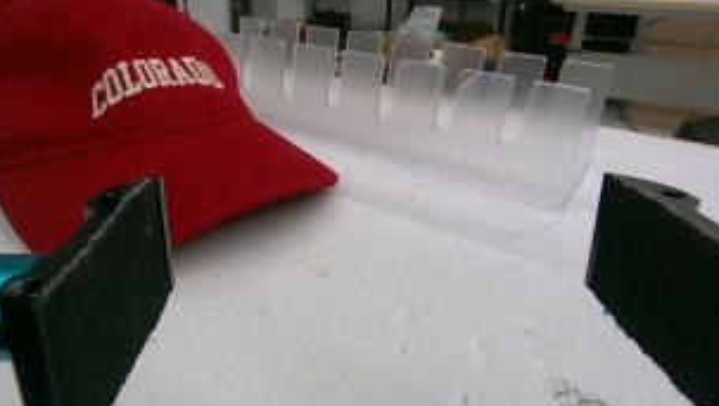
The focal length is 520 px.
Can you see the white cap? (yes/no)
No.
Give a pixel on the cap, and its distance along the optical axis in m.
(96,100), 0.262 m
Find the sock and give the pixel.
I can't tell, because I don't see any sock.
